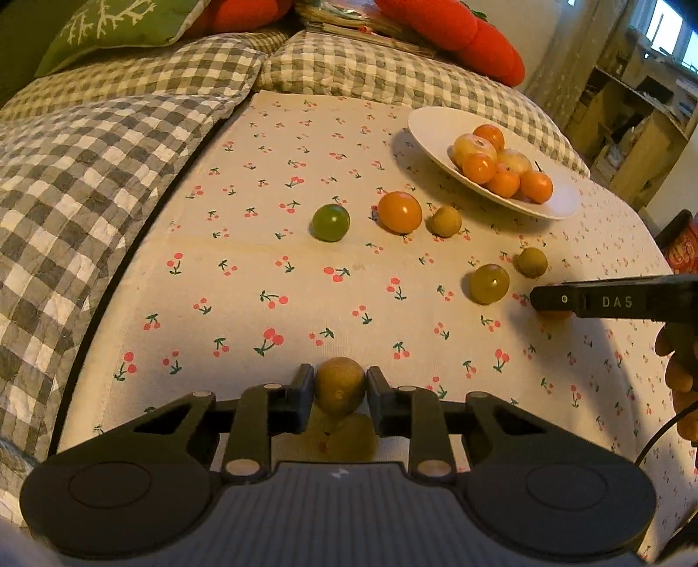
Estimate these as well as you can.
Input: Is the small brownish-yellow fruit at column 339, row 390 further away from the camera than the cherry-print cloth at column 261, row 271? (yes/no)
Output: no
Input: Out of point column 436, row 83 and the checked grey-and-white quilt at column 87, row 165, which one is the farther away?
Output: point column 436, row 83
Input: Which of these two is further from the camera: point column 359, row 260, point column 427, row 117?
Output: point column 427, row 117
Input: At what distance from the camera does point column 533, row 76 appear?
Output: 1645 mm
